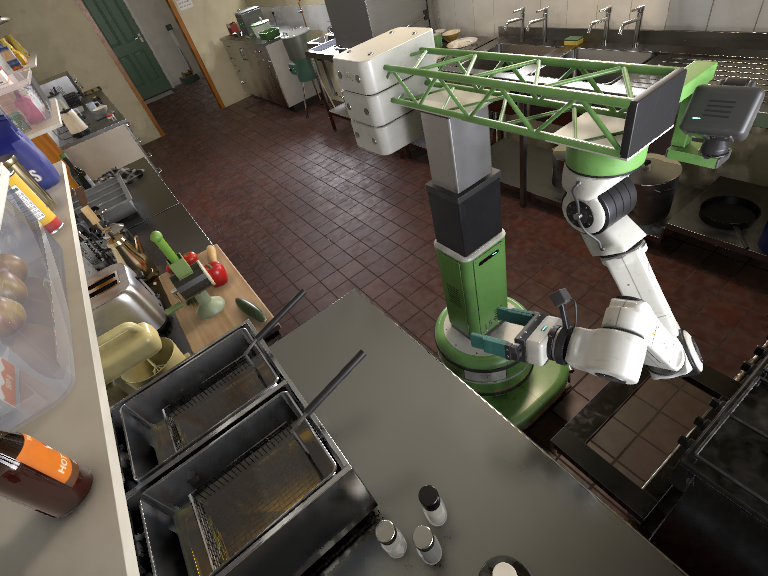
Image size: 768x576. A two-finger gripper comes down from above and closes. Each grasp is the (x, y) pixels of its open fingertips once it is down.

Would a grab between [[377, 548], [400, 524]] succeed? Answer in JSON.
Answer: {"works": true}

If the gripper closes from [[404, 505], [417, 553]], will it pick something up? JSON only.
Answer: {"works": false, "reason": "misses"}

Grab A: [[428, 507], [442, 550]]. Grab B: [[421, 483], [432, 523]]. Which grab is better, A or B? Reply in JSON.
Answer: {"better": "B", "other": "finger_hits_object"}

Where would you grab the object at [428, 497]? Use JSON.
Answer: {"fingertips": [[417, 508], [444, 494]]}

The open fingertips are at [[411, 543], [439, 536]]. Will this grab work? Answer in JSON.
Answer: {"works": true}

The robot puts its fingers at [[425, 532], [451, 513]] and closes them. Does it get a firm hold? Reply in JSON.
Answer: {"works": false, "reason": "finger_hits_object"}

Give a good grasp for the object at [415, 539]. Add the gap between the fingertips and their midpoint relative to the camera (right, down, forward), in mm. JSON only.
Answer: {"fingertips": [[412, 552], [438, 532]], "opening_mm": 56, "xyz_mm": [73, 445, 707]}

